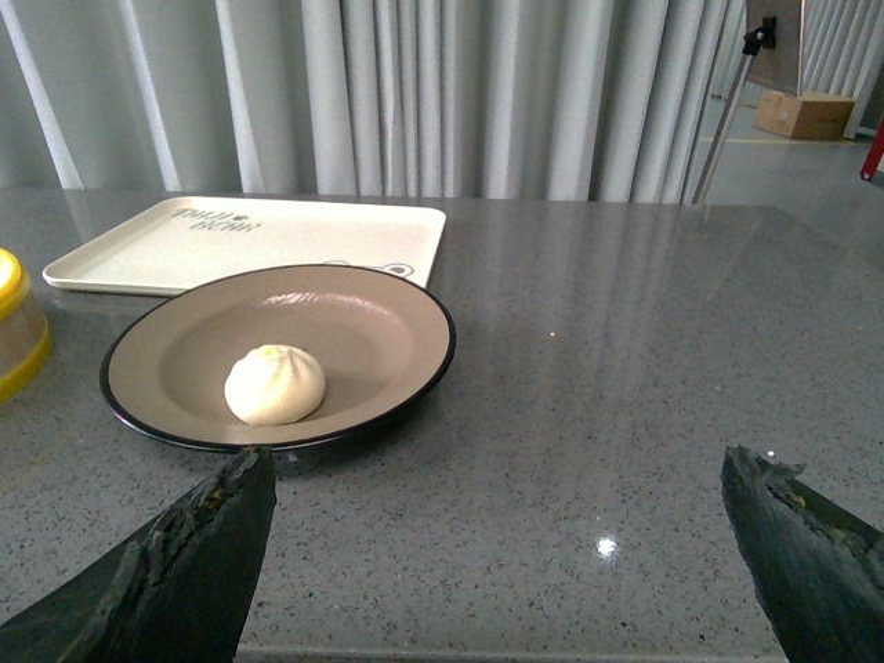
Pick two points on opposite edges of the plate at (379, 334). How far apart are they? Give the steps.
True size ~ 21.4 cm
Edges: (103, 388), (453, 329)
Size in the image = sqrt((453 - 103)**2 + (388 - 329)**2) = 355 px
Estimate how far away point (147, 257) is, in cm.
59.6
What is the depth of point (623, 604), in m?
0.252
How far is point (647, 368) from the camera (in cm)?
42.6
